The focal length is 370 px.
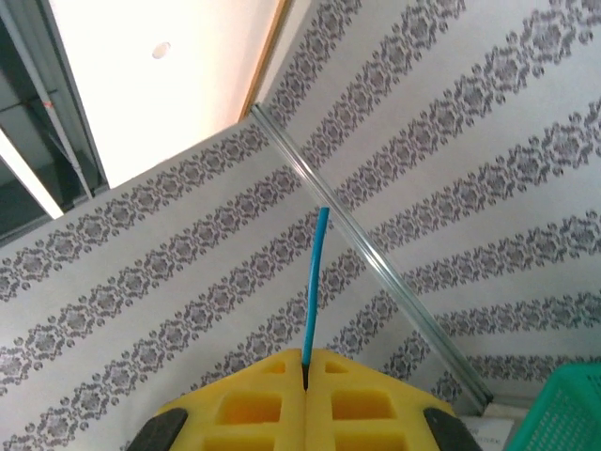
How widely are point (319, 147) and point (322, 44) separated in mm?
238

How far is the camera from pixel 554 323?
0.680 metres

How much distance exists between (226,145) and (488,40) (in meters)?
0.597

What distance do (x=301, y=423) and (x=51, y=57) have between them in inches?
140.51

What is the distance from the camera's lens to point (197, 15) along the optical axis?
2136 mm

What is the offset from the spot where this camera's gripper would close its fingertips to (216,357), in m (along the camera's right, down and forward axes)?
(-0.175, 0.230, 0.670)

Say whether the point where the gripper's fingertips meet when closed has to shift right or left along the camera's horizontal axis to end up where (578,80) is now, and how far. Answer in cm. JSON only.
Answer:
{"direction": "right", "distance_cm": 34.6}

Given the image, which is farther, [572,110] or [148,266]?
[148,266]

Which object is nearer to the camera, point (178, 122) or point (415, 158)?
point (415, 158)

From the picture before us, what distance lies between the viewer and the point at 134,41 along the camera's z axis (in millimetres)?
2023

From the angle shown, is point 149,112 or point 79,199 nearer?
point 149,112

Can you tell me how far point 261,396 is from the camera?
70 millimetres

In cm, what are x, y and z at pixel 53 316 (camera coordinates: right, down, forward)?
(-46.0, 16.1, 67.8)

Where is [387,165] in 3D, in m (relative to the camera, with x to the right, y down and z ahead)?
(0.180, -0.132, 0.766)

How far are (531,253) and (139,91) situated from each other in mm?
2505

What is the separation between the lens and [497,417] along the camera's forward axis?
2.570ft

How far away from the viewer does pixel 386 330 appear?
0.917 meters

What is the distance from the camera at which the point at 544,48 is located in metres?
0.462

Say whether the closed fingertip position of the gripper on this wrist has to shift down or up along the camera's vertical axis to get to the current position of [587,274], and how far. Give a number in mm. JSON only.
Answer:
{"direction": "down", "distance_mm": 37}

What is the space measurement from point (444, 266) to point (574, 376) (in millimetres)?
296

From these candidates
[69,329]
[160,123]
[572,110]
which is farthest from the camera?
[160,123]

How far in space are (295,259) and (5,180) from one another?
12.164 ft

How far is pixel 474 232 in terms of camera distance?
69.7 cm

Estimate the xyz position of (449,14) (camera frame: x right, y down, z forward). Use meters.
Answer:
(0.211, -0.306, 0.520)

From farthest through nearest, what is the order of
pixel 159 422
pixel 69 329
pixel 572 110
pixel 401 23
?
pixel 69 329 > pixel 401 23 > pixel 572 110 > pixel 159 422

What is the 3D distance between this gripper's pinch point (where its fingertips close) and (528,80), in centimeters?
55.8

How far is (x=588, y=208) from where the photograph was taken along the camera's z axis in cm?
52.8
